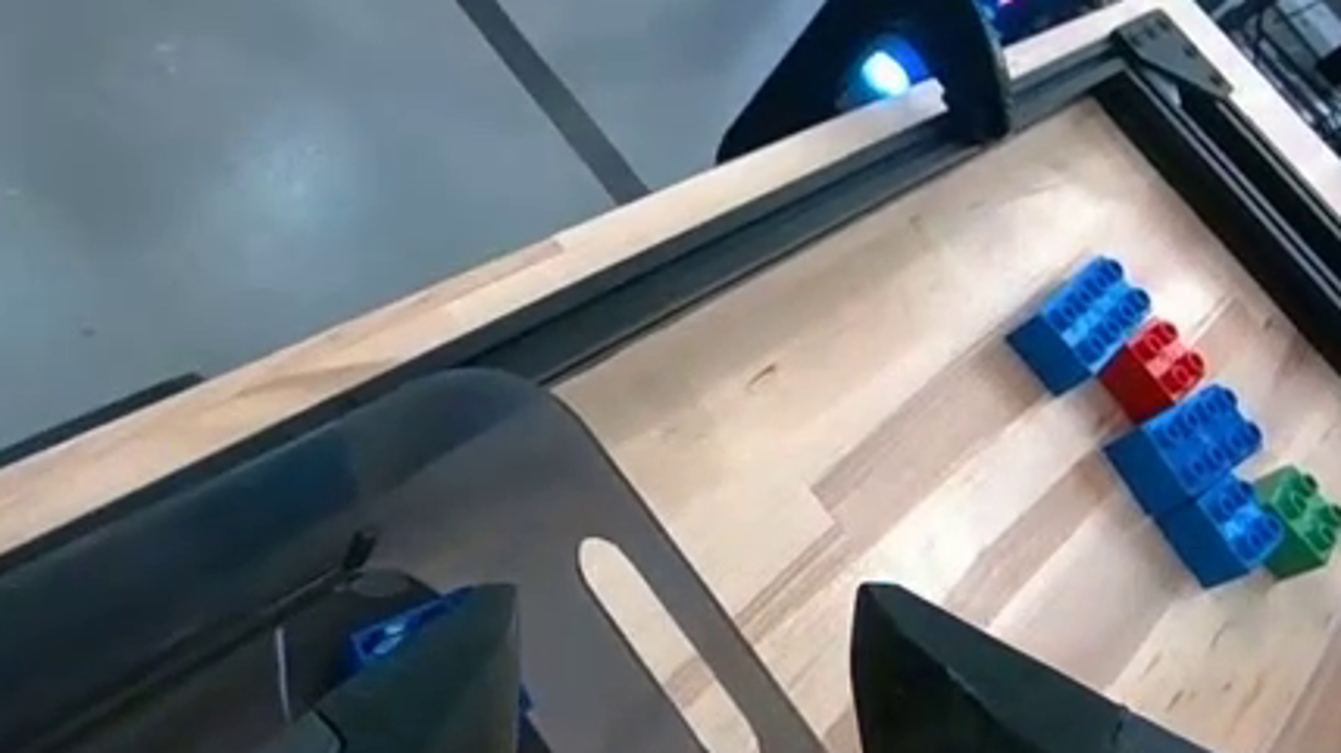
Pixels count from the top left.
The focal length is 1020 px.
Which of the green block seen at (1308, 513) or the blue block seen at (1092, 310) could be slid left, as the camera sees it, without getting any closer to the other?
The blue block.

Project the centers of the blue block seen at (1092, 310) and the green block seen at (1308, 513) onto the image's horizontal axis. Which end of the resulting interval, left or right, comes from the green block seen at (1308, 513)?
Right.

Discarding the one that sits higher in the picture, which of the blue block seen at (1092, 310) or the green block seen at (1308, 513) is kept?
The green block.

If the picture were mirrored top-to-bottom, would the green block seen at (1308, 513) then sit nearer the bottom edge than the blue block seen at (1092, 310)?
No.

